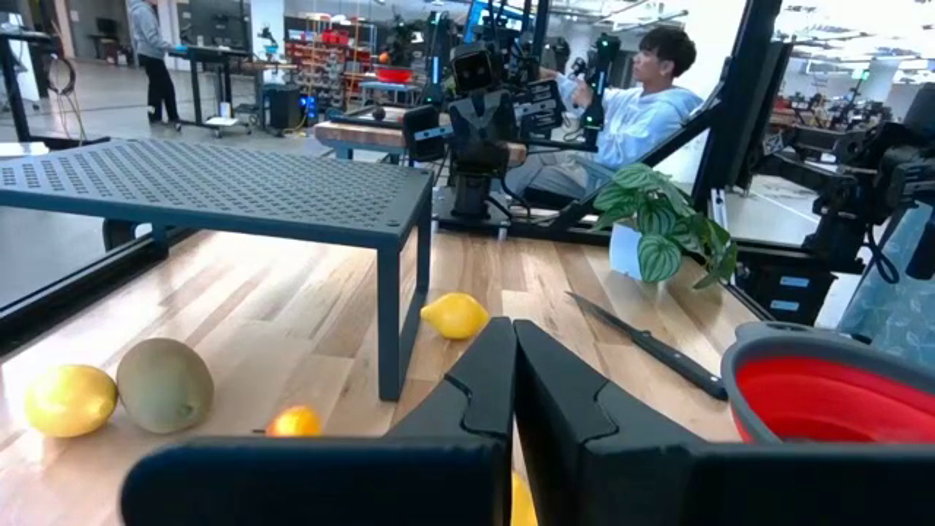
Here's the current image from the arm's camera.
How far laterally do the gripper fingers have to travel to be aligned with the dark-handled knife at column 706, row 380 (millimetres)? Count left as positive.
-218

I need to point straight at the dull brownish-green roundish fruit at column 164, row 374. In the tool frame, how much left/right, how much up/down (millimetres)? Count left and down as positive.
[229, 131]

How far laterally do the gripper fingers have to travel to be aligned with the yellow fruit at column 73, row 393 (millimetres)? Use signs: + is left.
276

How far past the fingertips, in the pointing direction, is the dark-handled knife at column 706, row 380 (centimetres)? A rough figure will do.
30

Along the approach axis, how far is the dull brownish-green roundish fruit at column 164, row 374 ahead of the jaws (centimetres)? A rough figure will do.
19

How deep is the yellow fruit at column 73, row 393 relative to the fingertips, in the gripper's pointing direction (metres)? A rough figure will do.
0.17

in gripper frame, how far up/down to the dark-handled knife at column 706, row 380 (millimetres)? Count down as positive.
206

